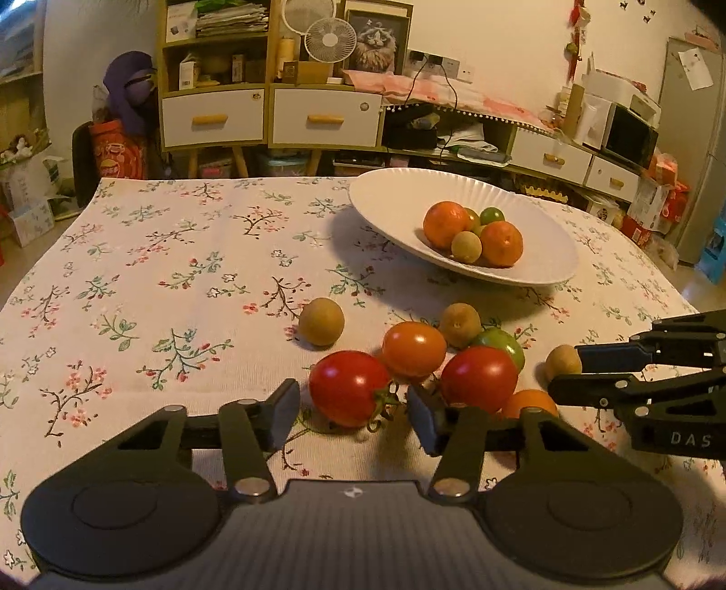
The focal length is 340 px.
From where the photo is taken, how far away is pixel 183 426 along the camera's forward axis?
0.081 metres

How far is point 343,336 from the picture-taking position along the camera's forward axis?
202mm

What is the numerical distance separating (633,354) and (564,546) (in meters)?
0.169

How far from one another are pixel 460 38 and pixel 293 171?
93.3 cm

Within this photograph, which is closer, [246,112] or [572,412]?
[572,412]

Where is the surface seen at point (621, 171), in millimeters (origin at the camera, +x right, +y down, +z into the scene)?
(1352, -701, 1191)

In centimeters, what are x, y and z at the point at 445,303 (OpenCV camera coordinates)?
(6.6, -0.5, 23.4)

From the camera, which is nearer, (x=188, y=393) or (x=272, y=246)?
(x=188, y=393)

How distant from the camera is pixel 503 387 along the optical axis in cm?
14.6

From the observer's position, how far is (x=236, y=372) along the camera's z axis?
0.172m

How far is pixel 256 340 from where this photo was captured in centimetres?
19.1

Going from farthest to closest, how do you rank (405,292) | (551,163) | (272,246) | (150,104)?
(551,163), (150,104), (272,246), (405,292)

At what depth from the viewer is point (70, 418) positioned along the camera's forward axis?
12.8 centimetres

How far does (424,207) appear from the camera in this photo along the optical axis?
1.054 ft

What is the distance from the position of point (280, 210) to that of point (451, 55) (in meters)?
1.339

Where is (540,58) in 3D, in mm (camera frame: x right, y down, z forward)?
(883, -1186, 1070)

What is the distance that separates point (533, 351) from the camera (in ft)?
0.660

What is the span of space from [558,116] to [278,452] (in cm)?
172.0

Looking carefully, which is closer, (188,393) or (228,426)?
(228,426)

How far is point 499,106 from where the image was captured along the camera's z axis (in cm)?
105.6

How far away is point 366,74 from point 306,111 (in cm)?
27.8

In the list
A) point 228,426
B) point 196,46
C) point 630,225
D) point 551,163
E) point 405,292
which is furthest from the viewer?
point 630,225

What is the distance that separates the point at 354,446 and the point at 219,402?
0.070 meters
